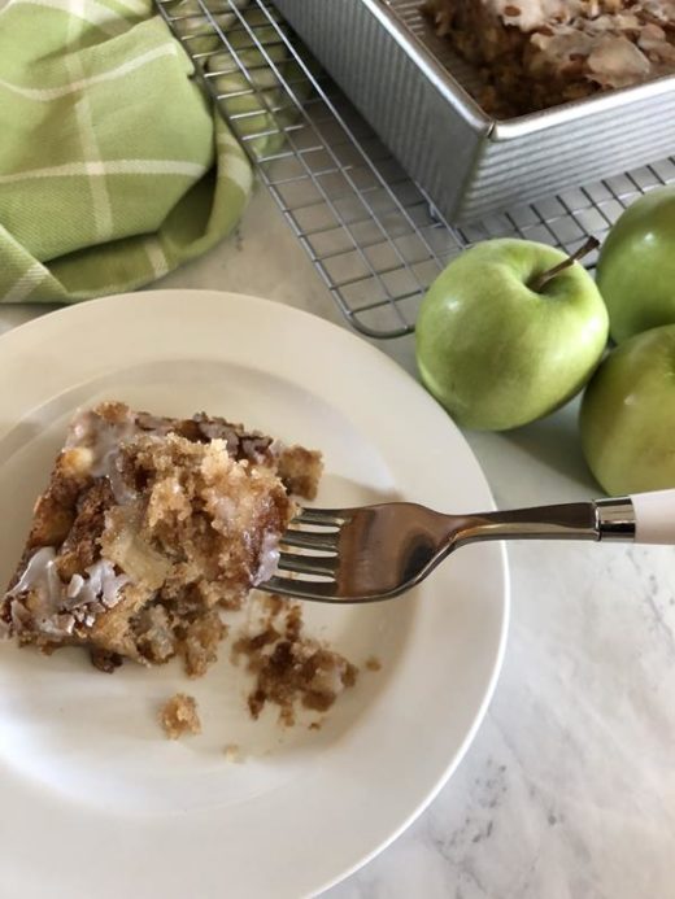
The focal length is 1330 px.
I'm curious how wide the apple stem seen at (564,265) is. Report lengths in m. 0.003 metres
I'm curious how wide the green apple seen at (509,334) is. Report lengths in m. 0.074 metres
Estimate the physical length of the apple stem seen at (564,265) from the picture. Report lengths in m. 0.032 metres
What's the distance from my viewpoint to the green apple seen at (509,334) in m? 0.490 metres
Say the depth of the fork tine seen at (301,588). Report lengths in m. 0.465 metres
